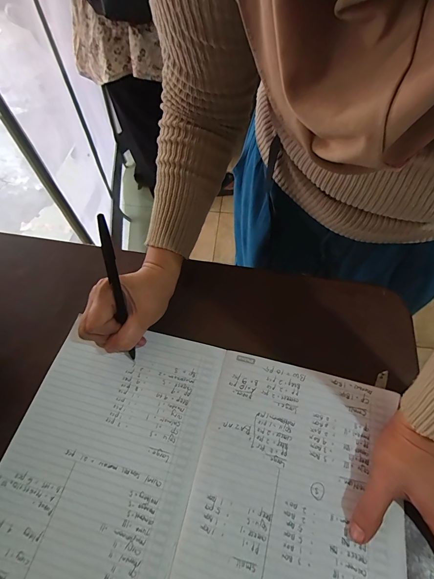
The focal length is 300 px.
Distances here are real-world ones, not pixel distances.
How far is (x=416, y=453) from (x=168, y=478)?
0.208m

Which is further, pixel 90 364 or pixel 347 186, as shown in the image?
pixel 90 364

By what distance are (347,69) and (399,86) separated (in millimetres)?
34

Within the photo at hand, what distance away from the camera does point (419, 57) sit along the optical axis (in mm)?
128

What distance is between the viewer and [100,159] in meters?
1.225

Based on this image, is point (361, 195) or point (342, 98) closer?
point (342, 98)

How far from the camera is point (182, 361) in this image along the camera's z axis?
321mm

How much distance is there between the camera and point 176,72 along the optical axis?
271mm

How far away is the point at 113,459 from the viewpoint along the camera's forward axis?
277 mm

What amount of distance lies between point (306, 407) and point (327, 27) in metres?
0.285

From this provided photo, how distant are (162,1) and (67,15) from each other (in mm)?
1118

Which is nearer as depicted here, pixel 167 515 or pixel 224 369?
pixel 167 515

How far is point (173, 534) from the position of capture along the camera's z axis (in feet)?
0.809

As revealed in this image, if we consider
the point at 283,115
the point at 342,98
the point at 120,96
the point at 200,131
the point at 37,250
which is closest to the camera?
the point at 342,98

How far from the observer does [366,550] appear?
0.238 meters

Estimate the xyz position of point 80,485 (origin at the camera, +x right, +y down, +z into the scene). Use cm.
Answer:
(-12.2, 17.5, 26.7)

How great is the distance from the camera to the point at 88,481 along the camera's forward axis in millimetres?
268

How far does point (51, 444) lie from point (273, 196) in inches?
15.55

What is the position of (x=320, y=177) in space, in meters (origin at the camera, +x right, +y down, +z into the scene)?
(0.102, -0.110, 0.295)

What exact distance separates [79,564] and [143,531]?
0.053m

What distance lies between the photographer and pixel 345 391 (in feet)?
0.982

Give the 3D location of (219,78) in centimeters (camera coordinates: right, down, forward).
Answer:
(0.2, -18.5, 26.3)

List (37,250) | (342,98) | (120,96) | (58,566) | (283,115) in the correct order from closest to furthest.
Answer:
(342,98) < (283,115) < (58,566) < (37,250) < (120,96)
